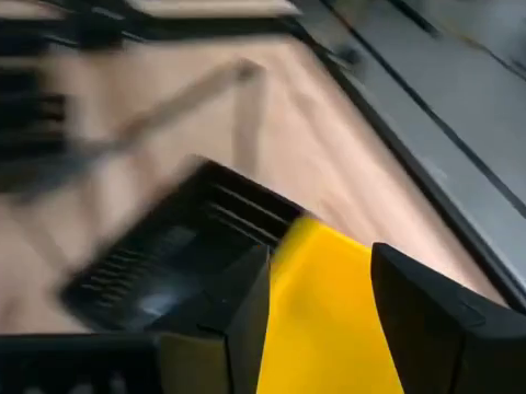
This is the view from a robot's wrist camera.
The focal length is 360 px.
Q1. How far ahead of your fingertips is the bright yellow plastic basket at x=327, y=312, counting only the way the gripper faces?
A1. 15 centimeters

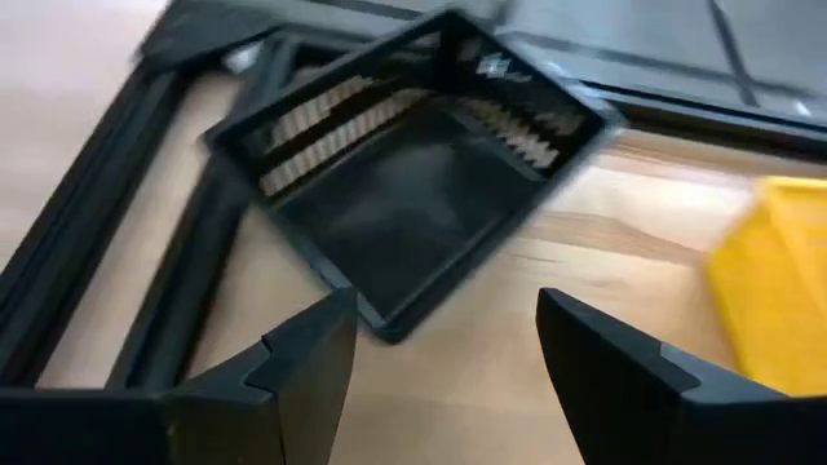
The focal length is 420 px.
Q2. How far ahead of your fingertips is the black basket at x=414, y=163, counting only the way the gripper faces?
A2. 15 centimeters

